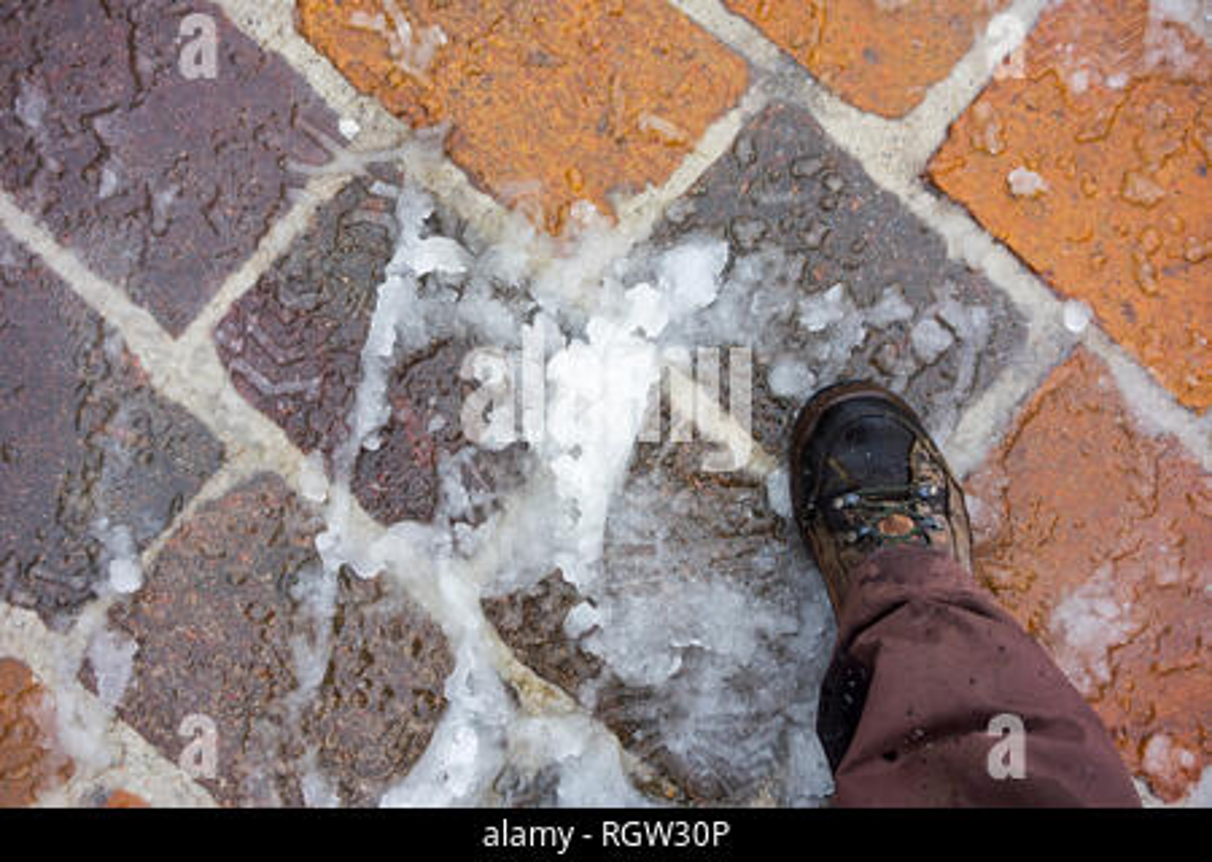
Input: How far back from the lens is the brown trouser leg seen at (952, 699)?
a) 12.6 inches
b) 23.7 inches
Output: b
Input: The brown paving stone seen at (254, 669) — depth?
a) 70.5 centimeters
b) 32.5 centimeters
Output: a
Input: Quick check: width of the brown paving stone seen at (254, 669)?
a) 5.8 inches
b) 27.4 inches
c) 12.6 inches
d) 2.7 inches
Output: a
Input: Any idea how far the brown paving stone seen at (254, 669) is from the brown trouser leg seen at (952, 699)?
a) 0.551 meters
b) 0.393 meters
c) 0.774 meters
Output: b
